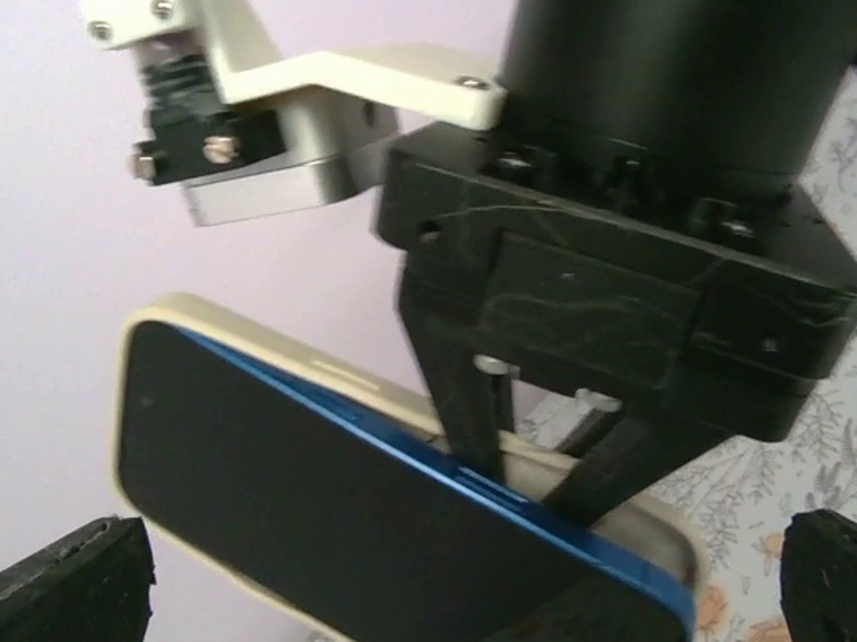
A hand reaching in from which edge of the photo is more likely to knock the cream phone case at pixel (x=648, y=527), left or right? Right
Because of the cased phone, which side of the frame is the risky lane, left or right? Left
